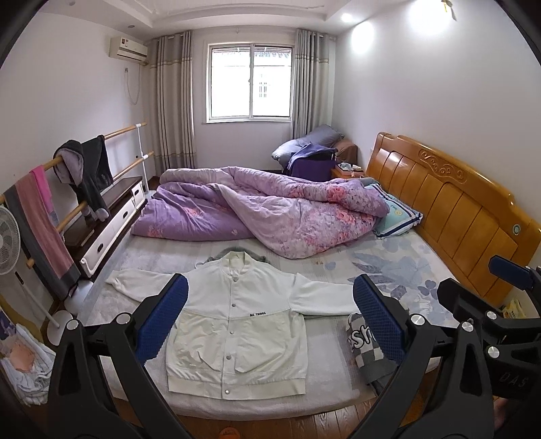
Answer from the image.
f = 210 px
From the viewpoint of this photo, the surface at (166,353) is fifty-eight centimetres away.
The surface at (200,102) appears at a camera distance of two hundred ninety-six centimetres.
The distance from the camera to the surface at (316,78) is two hundred eighty-three centimetres.
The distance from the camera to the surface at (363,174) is two hundred twenty-eight centimetres.
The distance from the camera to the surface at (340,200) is one hundred twenty-six centimetres.
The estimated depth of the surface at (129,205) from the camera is two hundred eleven centimetres.
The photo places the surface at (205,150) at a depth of three hundred thirty-eight centimetres.
